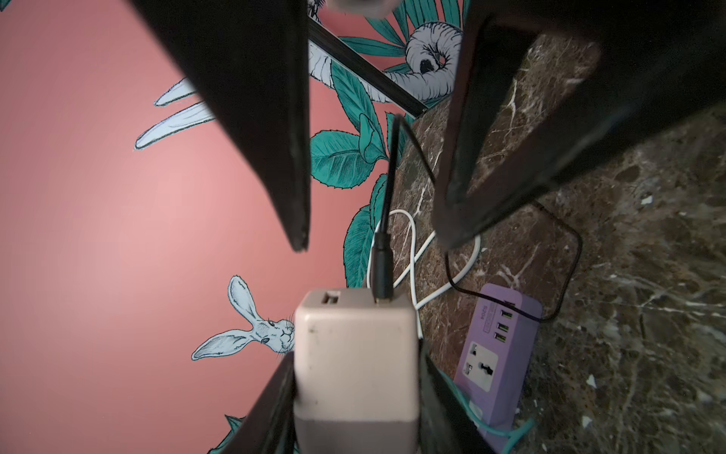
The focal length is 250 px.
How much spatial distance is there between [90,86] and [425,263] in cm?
70.2

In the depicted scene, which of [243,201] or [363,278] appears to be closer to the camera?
[243,201]

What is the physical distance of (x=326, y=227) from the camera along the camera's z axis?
644mm

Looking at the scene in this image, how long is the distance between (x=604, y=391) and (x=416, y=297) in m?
0.25

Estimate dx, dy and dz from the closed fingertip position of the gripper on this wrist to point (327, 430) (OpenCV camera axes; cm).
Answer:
(-0.9, 0.9, -1.8)

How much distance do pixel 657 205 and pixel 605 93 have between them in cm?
26.8

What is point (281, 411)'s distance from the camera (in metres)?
0.07

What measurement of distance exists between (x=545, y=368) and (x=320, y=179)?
0.54 metres

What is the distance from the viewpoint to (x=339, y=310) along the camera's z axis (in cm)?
7.8

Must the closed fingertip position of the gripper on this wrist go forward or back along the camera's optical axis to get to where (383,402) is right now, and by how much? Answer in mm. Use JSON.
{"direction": "back", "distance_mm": 19}

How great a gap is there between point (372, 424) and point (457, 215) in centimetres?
6.5

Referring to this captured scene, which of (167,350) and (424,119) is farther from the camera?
(424,119)

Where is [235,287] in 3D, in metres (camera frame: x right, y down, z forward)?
(-0.261, 0.135, 0.547)

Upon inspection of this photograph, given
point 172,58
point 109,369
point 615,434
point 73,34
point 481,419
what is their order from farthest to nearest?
point 73,34
point 109,369
point 481,419
point 615,434
point 172,58

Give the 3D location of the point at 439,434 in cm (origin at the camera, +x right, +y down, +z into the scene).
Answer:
(2.2, 5.2, 6.6)

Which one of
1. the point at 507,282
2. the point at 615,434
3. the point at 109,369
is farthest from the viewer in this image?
the point at 109,369

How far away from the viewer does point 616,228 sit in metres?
0.23

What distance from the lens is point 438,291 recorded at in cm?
37.7

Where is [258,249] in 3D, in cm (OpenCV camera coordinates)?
(-22.0, 6.2, 57.4)

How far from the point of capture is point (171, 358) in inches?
19.26

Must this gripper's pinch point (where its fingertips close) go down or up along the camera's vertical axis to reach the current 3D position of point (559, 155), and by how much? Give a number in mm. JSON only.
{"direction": "up", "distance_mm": 62}

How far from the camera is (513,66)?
73 millimetres

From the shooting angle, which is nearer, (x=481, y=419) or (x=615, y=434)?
(x=615, y=434)

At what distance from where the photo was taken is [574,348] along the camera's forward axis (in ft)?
0.72

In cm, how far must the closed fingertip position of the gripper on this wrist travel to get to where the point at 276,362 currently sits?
55.4

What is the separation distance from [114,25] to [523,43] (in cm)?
76.6

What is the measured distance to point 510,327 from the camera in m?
0.24
